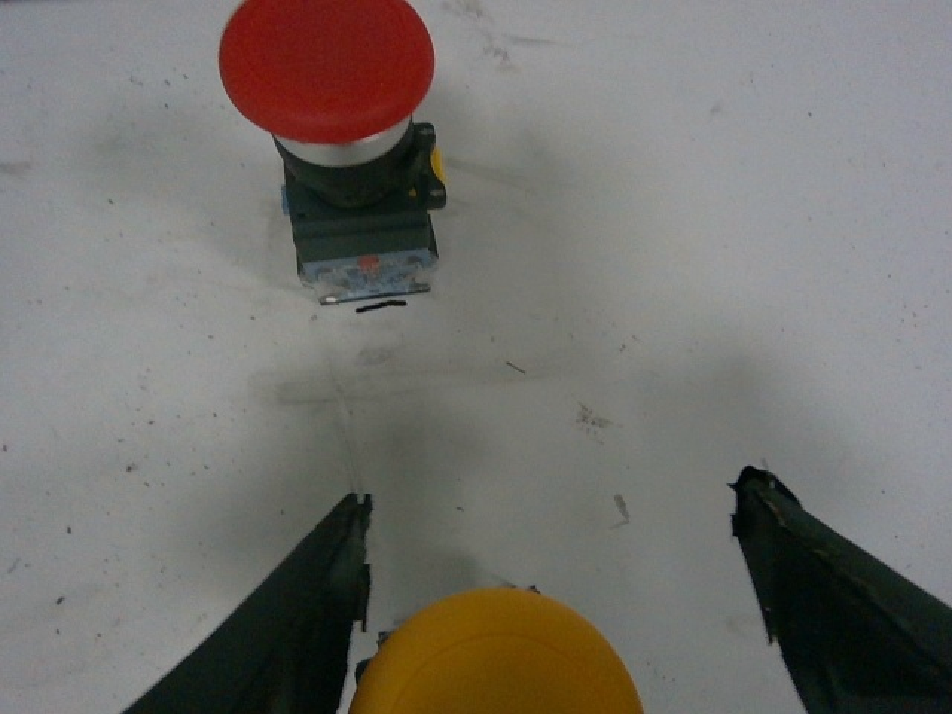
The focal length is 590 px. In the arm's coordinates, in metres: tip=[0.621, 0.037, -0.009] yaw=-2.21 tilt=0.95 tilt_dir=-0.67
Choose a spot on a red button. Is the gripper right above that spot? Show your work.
Red button: at (319, 70)
Spot straight below the gripper: (498, 542)
Gap right in the picture ≈ -0.038 m
Gap up in the picture ≈ 0.071 m
Picture right, in the arm's axes = (cos(yaw), sin(yaw)) = (cos(-2.21), sin(-2.21)) = (-0.597, -0.803)
Picture up, in the arm's axes = (-sin(yaw), cos(yaw)) = (0.803, -0.597)
Move = gap right × picture right + gap up × picture up = -0.038 × (-0.597, -0.803) + 0.071 × (0.803, -0.597) = (0.080, -0.012) m
Target = tip + move = (0.621, 0.037) + (0.080, -0.012) = (0.701, 0.025) m
Length of the move = √(0.080² + (-0.012)²) = 0.081 m
Lined up (within 0.02 m)? 0.081 ≥ 0.02, so no
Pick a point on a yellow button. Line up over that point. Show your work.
Yellow button: at (500, 650)
Spot straight below the gripper: (498, 542)
Gap right in the picture ≈ -0.005 m
Gap up in the picture ≈ -0.023 m
Picture right, in the arm's axes = (cos(yaw), sin(yaw)) = (cos(-2.21), sin(-2.21)) = (-0.597, -0.803)
Picture up, in the arm's axes = (-sin(yaw), cos(yaw)) = (0.803, -0.597)
Move = gap right × picture right + gap up × picture up = -0.005 × (-0.597, -0.803) + (-0.023) × (0.803, -0.597) = (-0.015, 0.018) m
Target = tip + move = (0.621, 0.037) + (-0.015, 0.018) = (0.606, 0.055) m
Length of the move = √((-0.015)² + 0.018²) = 0.023 m
Already lined up (within 0.02 m)? 0.023 ≥ 0.02, so no
